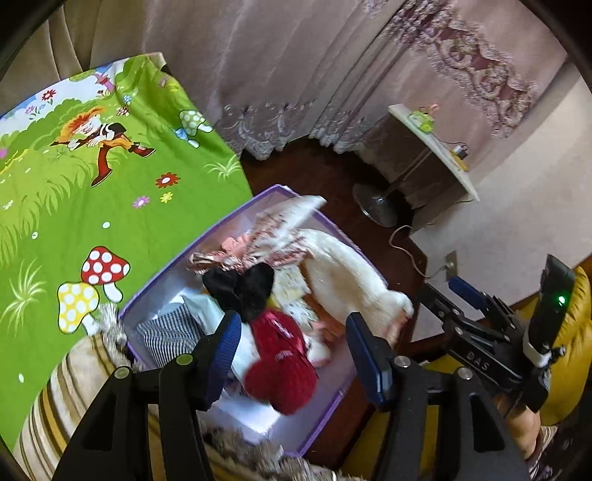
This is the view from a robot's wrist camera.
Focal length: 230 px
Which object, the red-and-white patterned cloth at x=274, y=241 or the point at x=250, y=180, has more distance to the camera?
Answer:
the point at x=250, y=180
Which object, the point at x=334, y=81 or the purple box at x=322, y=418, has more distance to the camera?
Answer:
the point at x=334, y=81
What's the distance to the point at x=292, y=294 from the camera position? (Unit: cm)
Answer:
30.2 cm
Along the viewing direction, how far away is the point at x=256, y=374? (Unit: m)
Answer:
0.181 m
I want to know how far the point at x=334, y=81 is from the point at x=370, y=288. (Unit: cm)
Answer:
141.9 cm
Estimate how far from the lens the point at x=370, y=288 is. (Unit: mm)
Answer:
245 mm
